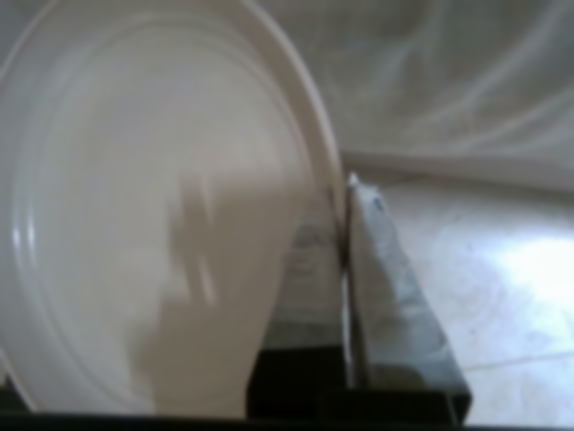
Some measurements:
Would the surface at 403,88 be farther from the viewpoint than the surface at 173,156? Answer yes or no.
yes
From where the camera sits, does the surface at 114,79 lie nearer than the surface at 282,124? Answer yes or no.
no
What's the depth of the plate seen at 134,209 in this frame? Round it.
19 cm
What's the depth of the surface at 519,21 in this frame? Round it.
21 cm
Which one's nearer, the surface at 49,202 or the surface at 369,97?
the surface at 49,202
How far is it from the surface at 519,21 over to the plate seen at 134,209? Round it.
23 cm
